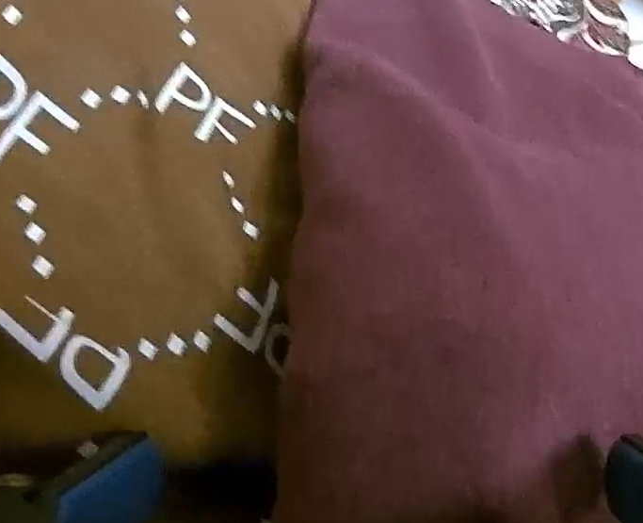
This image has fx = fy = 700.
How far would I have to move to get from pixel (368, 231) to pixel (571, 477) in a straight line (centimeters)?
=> Roughly 7.5 cm in a straight line.
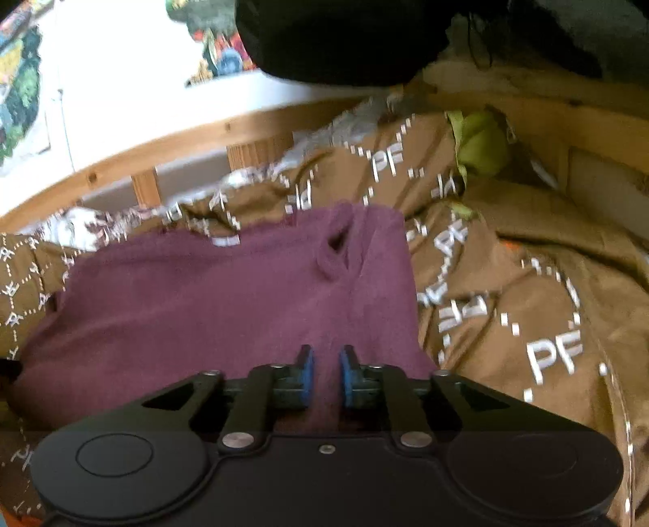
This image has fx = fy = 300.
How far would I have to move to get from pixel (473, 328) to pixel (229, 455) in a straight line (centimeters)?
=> Roughly 15.4 cm in a straight line.
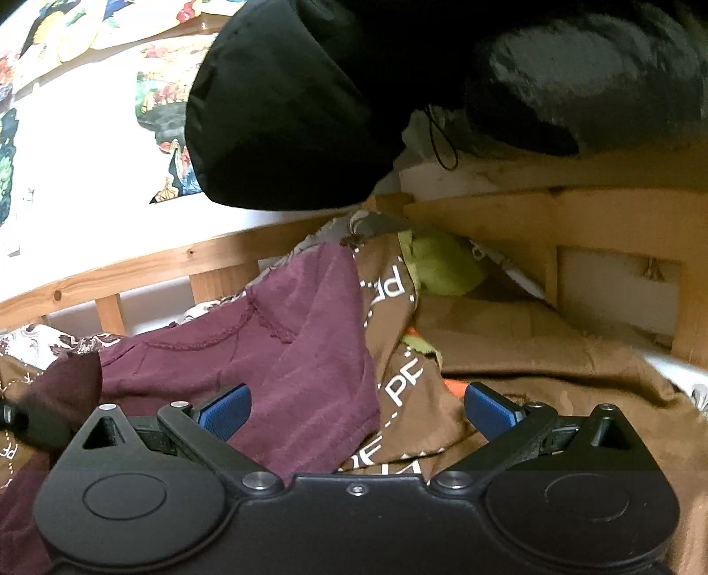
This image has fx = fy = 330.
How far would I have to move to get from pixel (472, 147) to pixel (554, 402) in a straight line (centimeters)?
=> Roughly 25.0 cm in a straight line.
